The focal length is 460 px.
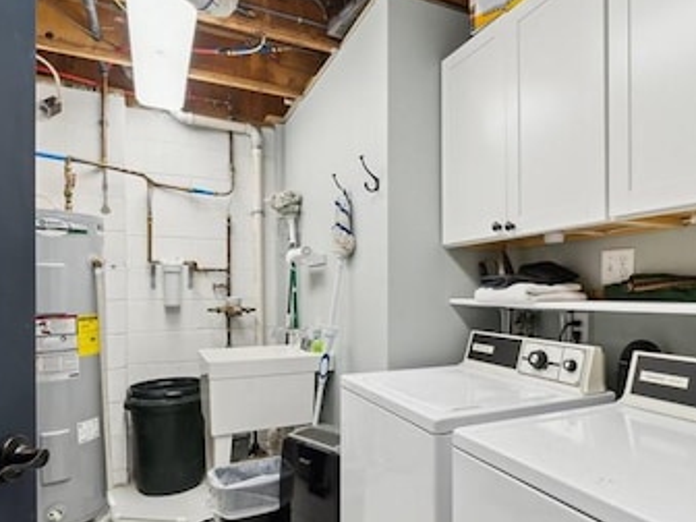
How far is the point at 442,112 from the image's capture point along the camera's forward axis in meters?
2.07

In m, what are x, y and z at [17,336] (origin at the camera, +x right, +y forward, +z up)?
(-0.60, 0.90, -0.14)

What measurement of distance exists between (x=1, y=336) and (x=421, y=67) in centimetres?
182

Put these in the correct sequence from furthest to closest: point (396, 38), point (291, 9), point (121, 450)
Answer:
point (121, 450) → point (291, 9) → point (396, 38)

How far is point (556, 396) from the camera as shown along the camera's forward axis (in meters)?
1.32

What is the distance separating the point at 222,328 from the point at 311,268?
99cm

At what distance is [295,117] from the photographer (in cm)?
344

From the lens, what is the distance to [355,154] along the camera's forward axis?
235 cm

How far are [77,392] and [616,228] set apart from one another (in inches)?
107

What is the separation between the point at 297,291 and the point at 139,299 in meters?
1.09

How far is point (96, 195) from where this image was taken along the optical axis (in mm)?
3237

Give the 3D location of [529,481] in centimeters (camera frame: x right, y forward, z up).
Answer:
(35, 85, -43)

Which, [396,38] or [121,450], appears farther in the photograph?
[121,450]

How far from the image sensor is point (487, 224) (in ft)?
5.78

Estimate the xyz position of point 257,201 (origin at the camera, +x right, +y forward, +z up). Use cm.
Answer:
(-66, 359, 43)

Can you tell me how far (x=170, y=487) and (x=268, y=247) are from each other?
177 centimetres

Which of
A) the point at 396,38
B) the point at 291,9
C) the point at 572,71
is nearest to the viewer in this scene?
the point at 572,71

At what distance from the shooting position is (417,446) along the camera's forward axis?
118 centimetres

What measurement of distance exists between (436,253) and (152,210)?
2223 millimetres

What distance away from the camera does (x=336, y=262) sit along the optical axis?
2589 mm

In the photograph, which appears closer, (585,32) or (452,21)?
(585,32)

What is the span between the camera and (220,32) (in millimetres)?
2843

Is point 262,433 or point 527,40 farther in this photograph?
point 262,433
